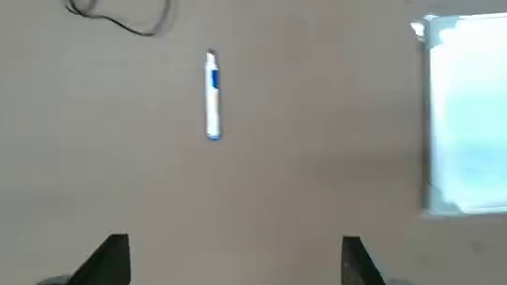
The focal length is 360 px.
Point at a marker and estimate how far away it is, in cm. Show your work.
Position in the image: (212, 105)
Endpoints: (211, 50), (213, 140)
Apparent span = √((213 − 211)² + (140 − 50)²) = 90 px
Real span ≈ 13.6 cm
Distance from the camera = focal length × real span ÷ apparent span = 360 × 13.6 ÷ 90 = 54.4 cm
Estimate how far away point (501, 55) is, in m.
0.527
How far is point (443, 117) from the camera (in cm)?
53.9
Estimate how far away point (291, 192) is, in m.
0.566
